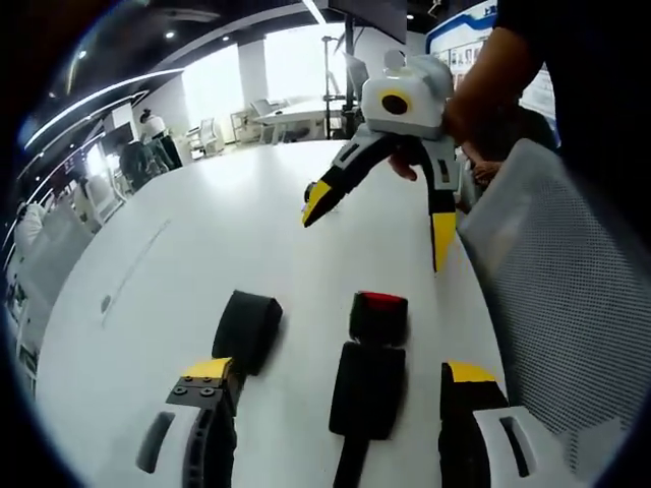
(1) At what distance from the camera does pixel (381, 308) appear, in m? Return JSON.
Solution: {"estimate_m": 0.176}
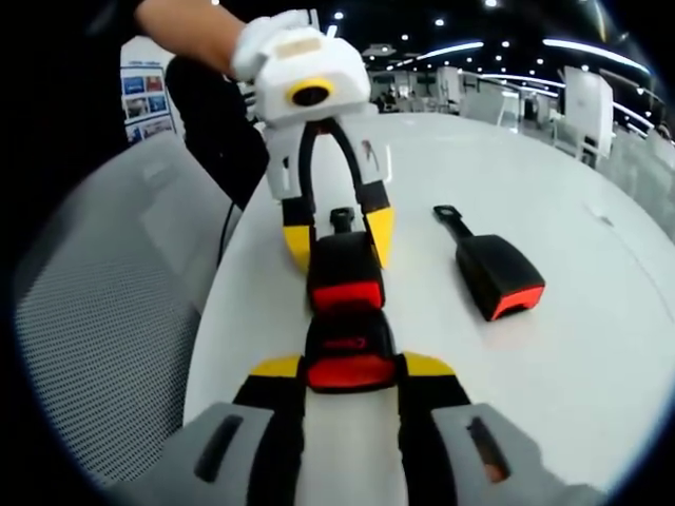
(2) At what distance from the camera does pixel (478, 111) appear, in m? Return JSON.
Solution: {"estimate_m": 1.041}
